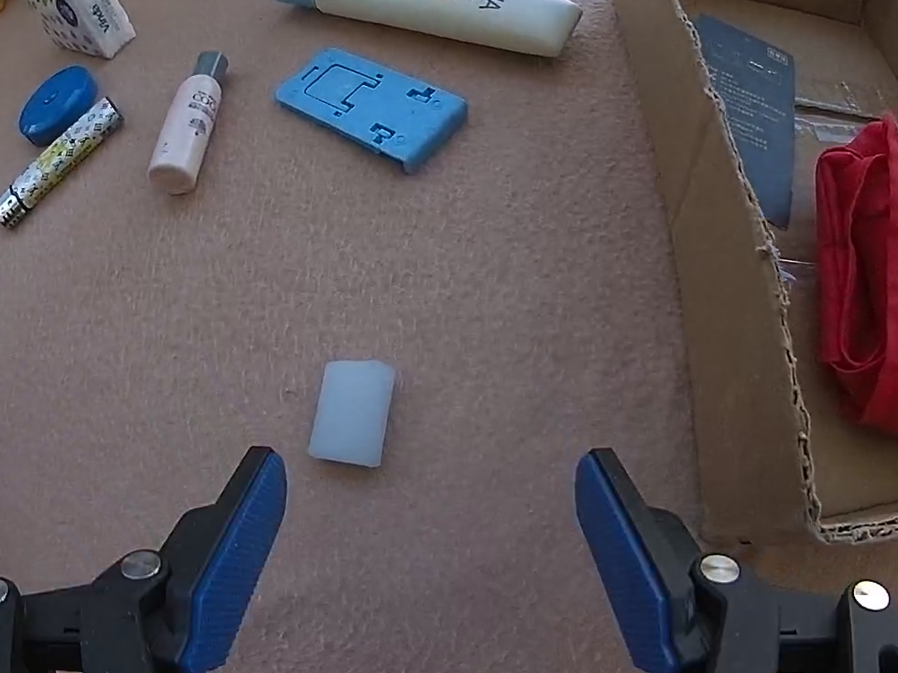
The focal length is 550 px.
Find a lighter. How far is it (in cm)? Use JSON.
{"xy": [64, 159], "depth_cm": 21.4}
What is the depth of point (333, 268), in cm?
18.3
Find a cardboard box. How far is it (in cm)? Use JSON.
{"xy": [704, 193], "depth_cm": 13.3}
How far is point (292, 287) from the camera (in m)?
0.182
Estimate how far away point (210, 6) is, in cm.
25.7
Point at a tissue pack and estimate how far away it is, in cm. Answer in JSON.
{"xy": [81, 12], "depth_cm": 21.8}
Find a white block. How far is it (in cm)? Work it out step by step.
Pixel: (352, 412)
Endpoints: (343, 463), (361, 359)
Apparent size = √((361 − 343)² + (463 − 359)²) = 106 px
Real size ≈ 3.0 cm
Distance from the camera = focal length × real size ÷ apparent size = 550 × 3.0 ÷ 106 = 15.6 cm
